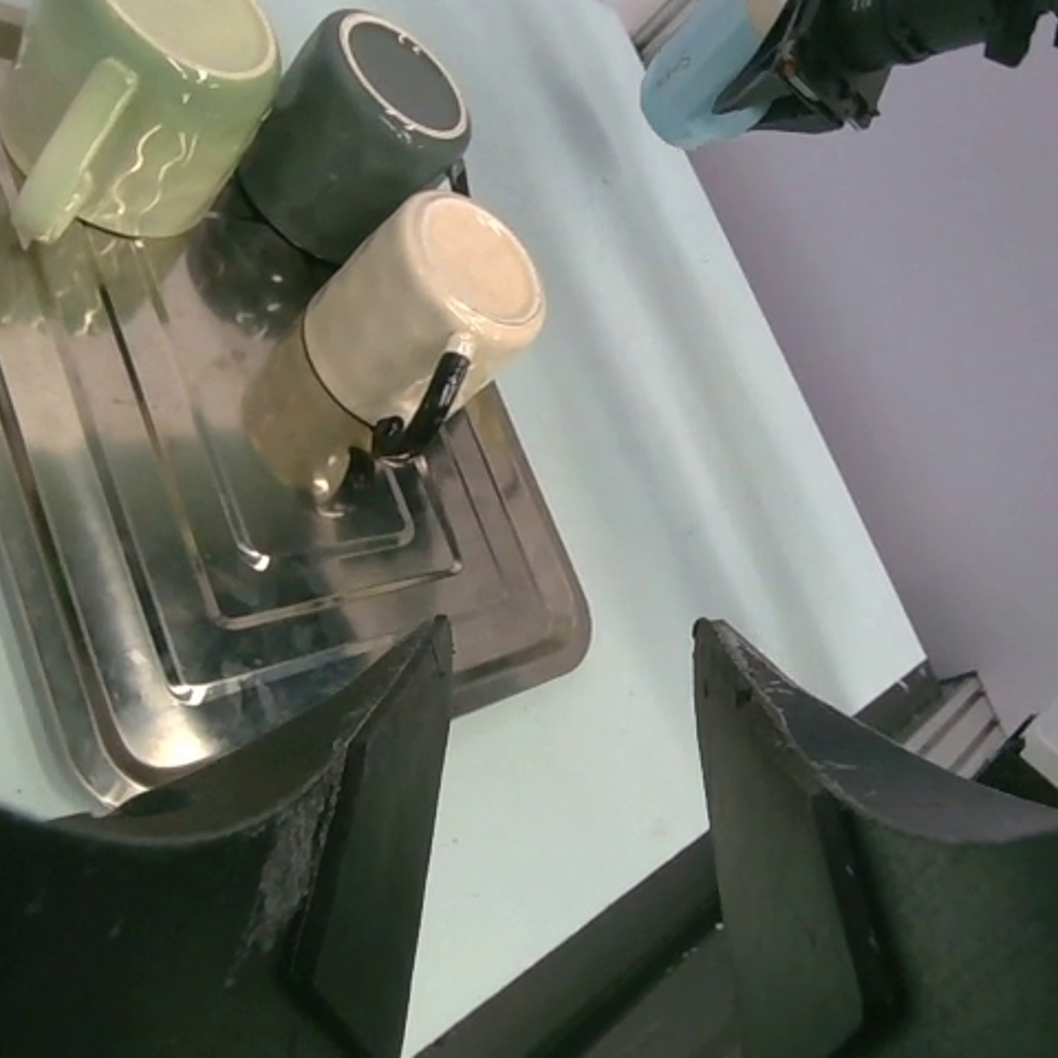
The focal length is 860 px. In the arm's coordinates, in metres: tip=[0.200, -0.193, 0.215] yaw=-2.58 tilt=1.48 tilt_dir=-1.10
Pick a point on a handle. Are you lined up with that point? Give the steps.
Handle: at (56, 188)
Where the gripper would land if lowered vertically: (149, 845)
Error right in the picture ~ -0.100 m
Error up in the picture ~ 0.208 m
Picture right, in the arm's axes = (cos(yaw), sin(yaw)) = (cos(-2.58), sin(-2.58)) = (-0.846, -0.533)
Picture up, in the arm's axes = (-sin(yaw), cos(yaw)) = (0.533, -0.846)
Move = error right * picture right + error up * picture up = -0.100 * (-0.846, -0.533) + 0.208 * (0.533, -0.846) = (0.195, -0.123) m
New position = tip + move = (0.200, -0.193) + (0.195, -0.123) = (0.395, -0.316) m
Distance to move = sqrt(0.195**2 + (-0.123)**2) = 0.231 m
Lined up (within 0.02 m)? 0.231 >= 0.02, so no
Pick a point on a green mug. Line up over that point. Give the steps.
Green mug: at (135, 100)
Where the gripper would land if lowered vertically: (149, 845)
Error right in the picture ~ -0.090 m
Error up in the picture ~ 0.236 m
Picture right, in the arm's axes = (cos(yaw), sin(yaw)) = (cos(-2.58), sin(-2.58)) = (-0.846, -0.533)
Picture up, in the arm's axes = (-sin(yaw), cos(yaw)) = (0.533, -0.846)
Move = error right * picture right + error up * picture up = -0.090 * (-0.846, -0.533) + 0.236 * (0.533, -0.846) = (0.202, -0.152) m
New position = tip + move = (0.200, -0.193) + (0.202, -0.152) = (0.402, -0.345) m
Distance to move = sqrt(0.202**2 + (-0.152)**2) = 0.253 m
Lined up before the move (within 0.02 m)? 0.253 >= 0.02, so no
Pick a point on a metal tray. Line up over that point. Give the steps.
Metal tray: at (192, 605)
Where the gripper would land if lowered vertically: (149, 845)
Error right in the picture ~ -0.006 m, after correcting for the viewing angle (in raw pixels, the point is right of the landing spot)
Error up in the picture ~ 0.086 m
Picture right, in the arm's axes = (cos(yaw), sin(yaw)) = (cos(-2.58), sin(-2.58)) = (-0.846, -0.533)
Picture up, in the arm's axes = (-sin(yaw), cos(yaw)) = (0.533, -0.846)
Move = error right * picture right + error up * picture up = -0.006 * (-0.846, -0.533) + 0.086 * (0.533, -0.846) = (0.051, -0.070) m
New position = tip + move = (0.200, -0.193) + (0.051, -0.070) = (0.251, -0.263) m
Distance to move = sqrt(0.051**2 + (-0.070)**2) = 0.087 m
Lined up before the move (within 0.02 m)? 0.087 >= 0.02, so no
